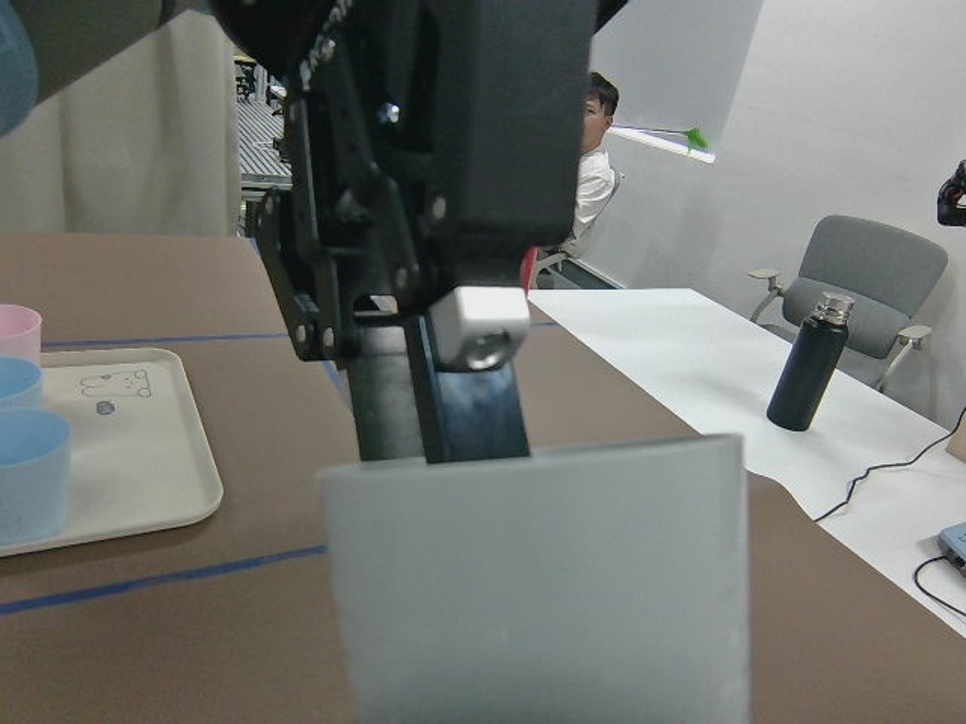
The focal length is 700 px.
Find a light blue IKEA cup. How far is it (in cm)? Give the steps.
Pixel: (35, 436)
Opposite edges: (35, 408), (35, 539)
Apparent size = 539 − 408 = 131 px
Real size ≈ 9.8 cm
Distance = focal length × real size ÷ apparent size = 700 × 9.8 ÷ 131 = 52.4 cm
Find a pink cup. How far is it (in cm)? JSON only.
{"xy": [18, 320], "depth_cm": 65.6}
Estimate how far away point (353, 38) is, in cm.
17.5
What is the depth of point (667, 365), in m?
1.303
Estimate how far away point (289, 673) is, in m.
0.459
